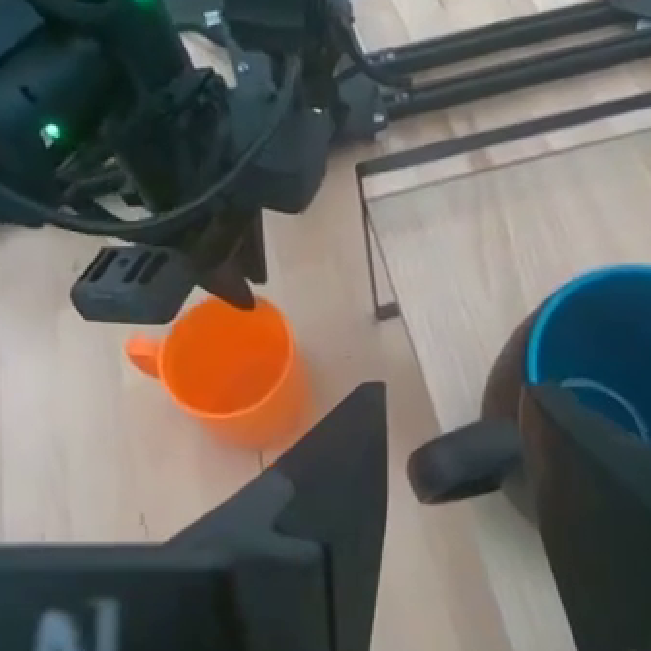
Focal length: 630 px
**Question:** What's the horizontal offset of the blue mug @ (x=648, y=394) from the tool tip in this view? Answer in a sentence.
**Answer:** The sideways correction needed to align the end effector with the blue mug @ (x=648, y=394) is 10.2 cm to the right.

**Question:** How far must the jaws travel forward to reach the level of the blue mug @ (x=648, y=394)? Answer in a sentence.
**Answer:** Depth-wise, along the approach, the blue mug @ (x=648, y=394) lies in front of the fingers by 14.7 cm.

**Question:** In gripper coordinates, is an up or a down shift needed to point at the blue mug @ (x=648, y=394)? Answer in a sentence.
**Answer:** To aim directly at the blue mug @ (x=648, y=394), the end effector must shift, in its own frame, down.

